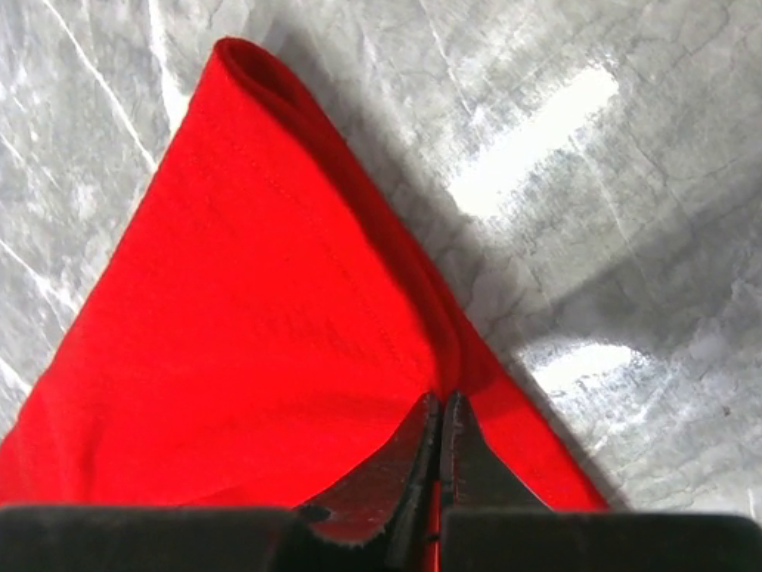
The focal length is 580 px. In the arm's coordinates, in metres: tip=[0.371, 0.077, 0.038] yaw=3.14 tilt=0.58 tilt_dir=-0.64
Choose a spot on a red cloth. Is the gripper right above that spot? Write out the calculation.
Red cloth: at (265, 325)
Spot straight below the gripper: (473, 376)
Offset right in the image ≈ -0.073 m
Offset up in the image ≈ 0.000 m
Image right, in the arm's axes = (cos(yaw), sin(yaw)) = (cos(3.14), sin(3.14)) = (-1.000, 0.002)
Image up, in the arm's axes = (-sin(yaw), cos(yaw)) = (-0.002, -1.000)
Move = offset right * image right + offset up * image up = -0.073 * (-1.000, 0.002) + 0.000 * (-0.002, -1.000) = (0.073, 0.000) m
Target = tip + move = (0.371, 0.077) + (0.073, 0.000) = (0.444, 0.077) m
Distance to move = sqrt(0.073^2 + 0.000^2) = 0.073 m
Lined up (within 0.02 m)? 0.073 >= 0.02, so no
